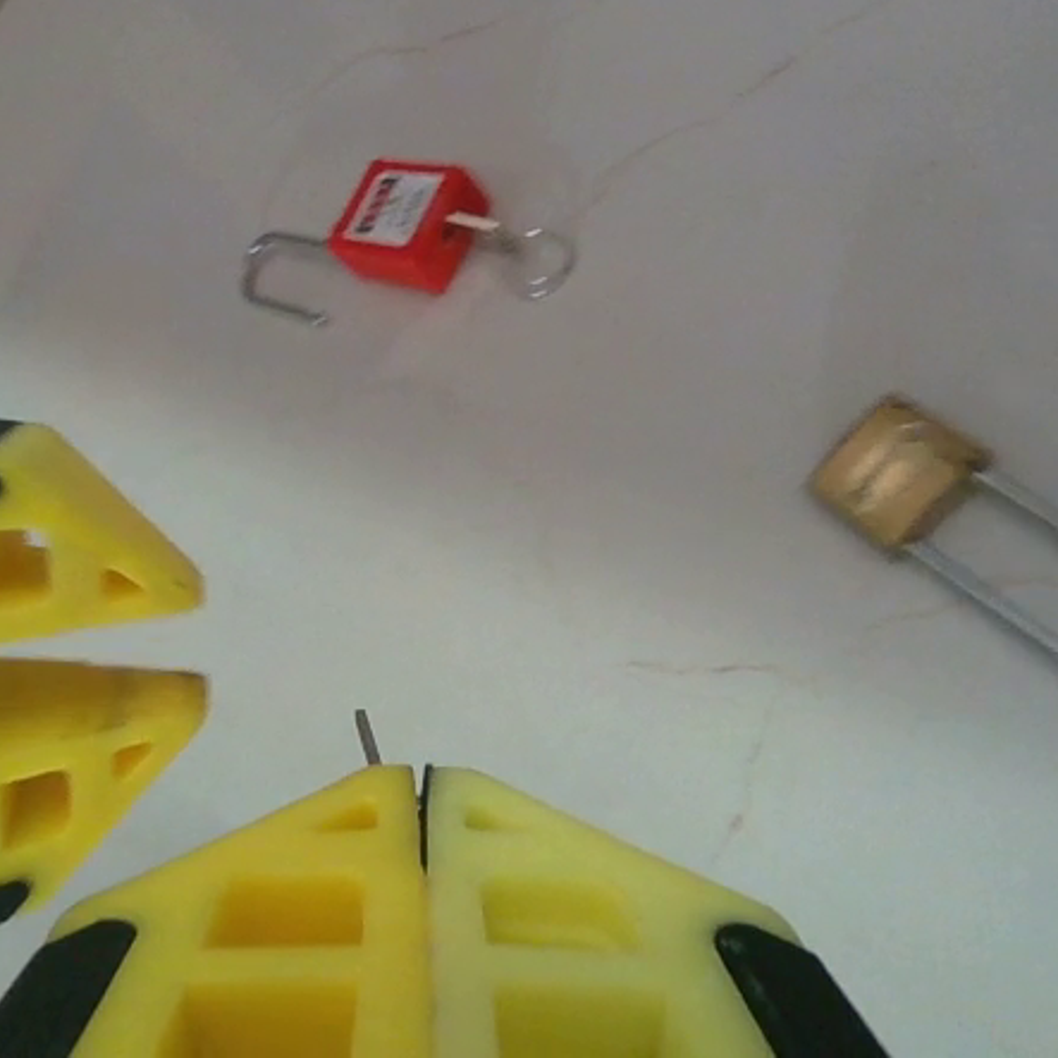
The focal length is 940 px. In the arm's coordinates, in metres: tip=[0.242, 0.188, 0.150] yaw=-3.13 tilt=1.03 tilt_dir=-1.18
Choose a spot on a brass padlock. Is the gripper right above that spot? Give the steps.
Brass padlock: pixel (896, 478)
Spot straight below the gripper: (763, 888)
Gap right in the picture ~ 0.044 m
Gap up in the picture ~ 0.082 m
Picture right, in the arm's axes = (cos(yaw), sin(yaw)) = (cos(-3.13), sin(-3.13)) = (-1.000, -0.012)
Picture up, in the arm's axes = (-sin(yaw), cos(yaw)) = (0.012, -1.000)
Move = gap right * picture right + gap up * picture up = 0.044 * (-1.000, -0.012) + 0.082 * (0.012, -1.000) = (-0.043, -0.083) m
Goal = tip + move = (0.242, 0.188) + (-0.043, -0.083) = (0.199, 0.105) m
Distance to move = sqrt((-0.043)**2 + (-0.083)**2) = 0.093 m
Lined up (within 0.02 m)? 0.093 >= 0.02, so no
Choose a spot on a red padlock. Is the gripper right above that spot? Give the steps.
Red padlock: pixel (402, 225)
Spot straight below the gripper: (763, 888)
Gap right in the picture ~ -0.081 m
Gap up in the picture ~ 0.203 m
Picture right, in the arm's axes = (cos(yaw), sin(yaw)) = (cos(-3.13), sin(-3.13)) = (-1.000, -0.012)
Picture up, in the arm's axes = (-sin(yaw), cos(yaw)) = (0.012, -1.000)
Move = gap right * picture right + gap up * picture up = -0.081 * (-1.000, -0.012) + 0.203 * (0.012, -1.000) = (0.083, -0.202) m
Goal = tip + move = (0.242, 0.188) + (0.083, -0.202) = (0.325, -0.014) m
Distance to move = sqrt(0.083**2 + (-0.202)**2) = 0.218 m
Lined up (within 0.02 m)? 0.218 >= 0.02, so no
